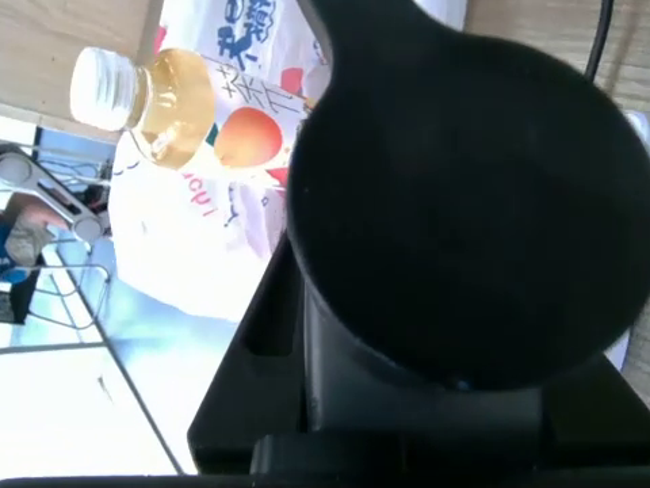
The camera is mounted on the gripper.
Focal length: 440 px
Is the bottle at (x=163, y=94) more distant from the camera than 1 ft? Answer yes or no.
no

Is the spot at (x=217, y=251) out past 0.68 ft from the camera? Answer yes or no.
yes

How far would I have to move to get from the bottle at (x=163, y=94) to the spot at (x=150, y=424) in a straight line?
8.0 ft

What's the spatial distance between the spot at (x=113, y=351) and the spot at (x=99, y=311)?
1.3 ft

